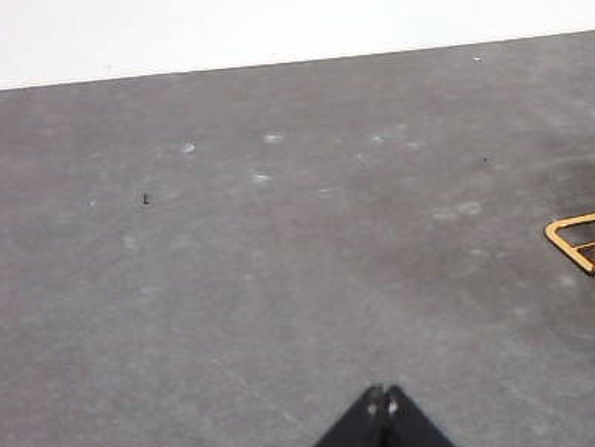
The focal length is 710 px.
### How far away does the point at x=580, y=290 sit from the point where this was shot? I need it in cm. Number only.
34

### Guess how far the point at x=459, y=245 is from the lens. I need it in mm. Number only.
391

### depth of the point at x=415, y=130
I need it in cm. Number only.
53

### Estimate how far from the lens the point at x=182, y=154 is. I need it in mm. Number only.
527

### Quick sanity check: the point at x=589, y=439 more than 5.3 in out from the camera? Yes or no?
Yes

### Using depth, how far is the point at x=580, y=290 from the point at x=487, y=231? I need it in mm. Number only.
72

